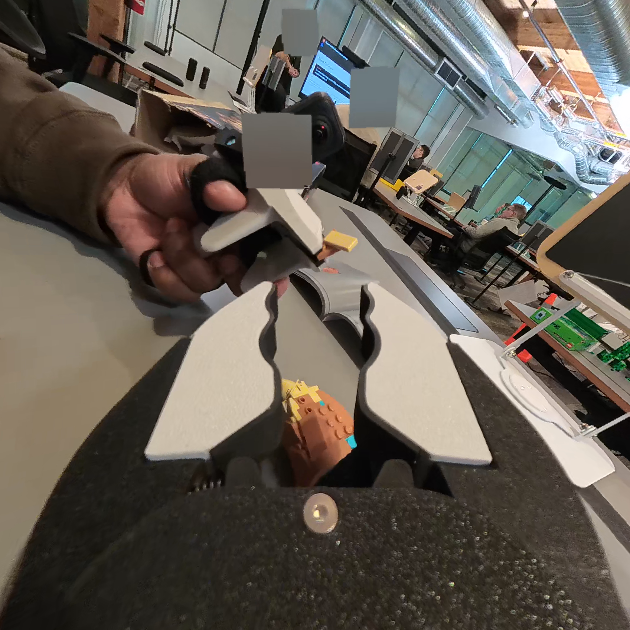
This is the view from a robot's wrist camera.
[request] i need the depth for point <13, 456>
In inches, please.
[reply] 5.4
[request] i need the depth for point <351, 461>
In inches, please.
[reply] 6.2
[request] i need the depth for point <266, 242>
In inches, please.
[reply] 7.9
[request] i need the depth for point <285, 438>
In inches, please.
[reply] 7.2
